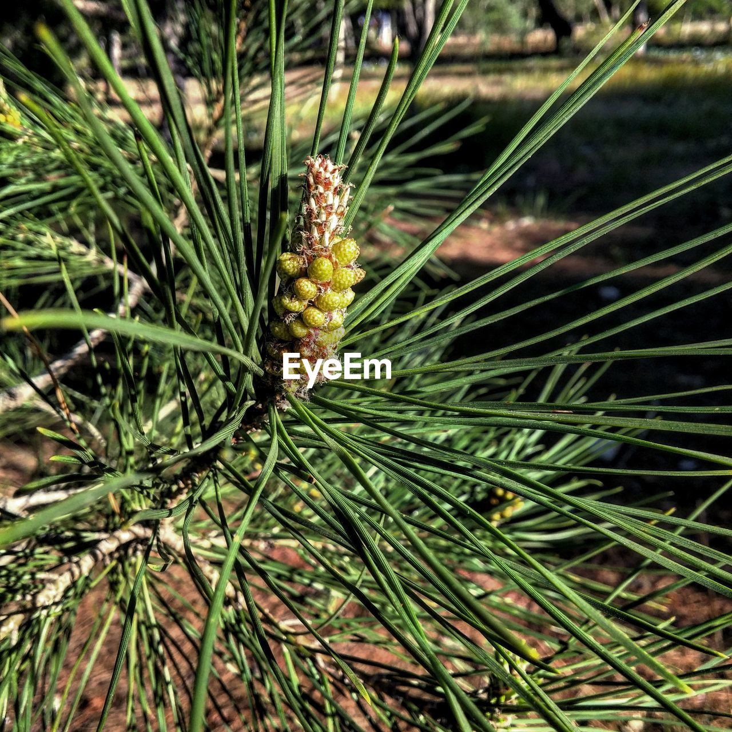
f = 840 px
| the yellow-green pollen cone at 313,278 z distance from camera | 21.2 cm |
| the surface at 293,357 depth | 22.5 cm |
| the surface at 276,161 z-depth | 21.8 cm |
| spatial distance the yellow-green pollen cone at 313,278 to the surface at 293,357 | 2.4 cm |
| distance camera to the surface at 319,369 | 23.0 cm |
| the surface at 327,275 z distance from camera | 21.0 cm |
